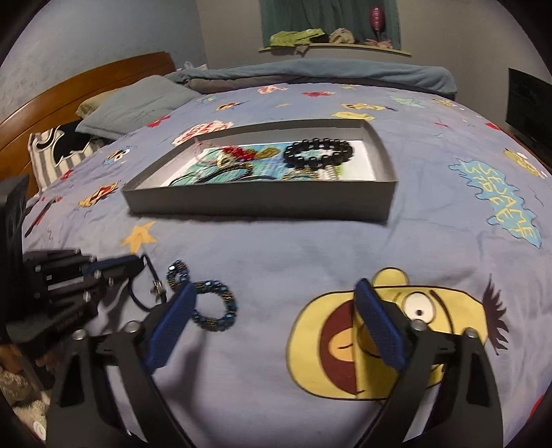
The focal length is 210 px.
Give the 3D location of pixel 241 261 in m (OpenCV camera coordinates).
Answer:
(-0.023, 0.026, 0.151)

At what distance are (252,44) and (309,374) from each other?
2592 millimetres

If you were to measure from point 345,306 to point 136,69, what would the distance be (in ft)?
6.063

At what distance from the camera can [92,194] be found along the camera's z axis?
336 millimetres

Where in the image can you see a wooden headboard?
(86, 86)

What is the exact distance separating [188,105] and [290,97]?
0.523 m

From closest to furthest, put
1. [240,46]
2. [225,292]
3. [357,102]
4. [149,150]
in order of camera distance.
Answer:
[225,292]
[149,150]
[357,102]
[240,46]

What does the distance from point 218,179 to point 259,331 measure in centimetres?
19.2

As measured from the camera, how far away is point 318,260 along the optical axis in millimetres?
138

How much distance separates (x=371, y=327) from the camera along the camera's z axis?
8.0 centimetres

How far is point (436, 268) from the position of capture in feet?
0.351

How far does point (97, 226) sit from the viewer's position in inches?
8.92

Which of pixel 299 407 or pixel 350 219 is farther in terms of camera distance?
pixel 350 219

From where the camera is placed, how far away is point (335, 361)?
95 millimetres

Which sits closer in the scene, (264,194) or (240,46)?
(264,194)

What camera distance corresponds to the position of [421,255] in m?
0.116

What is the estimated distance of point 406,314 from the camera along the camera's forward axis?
10.0 cm

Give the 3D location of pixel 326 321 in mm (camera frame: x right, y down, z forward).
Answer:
(31, 55, 111)
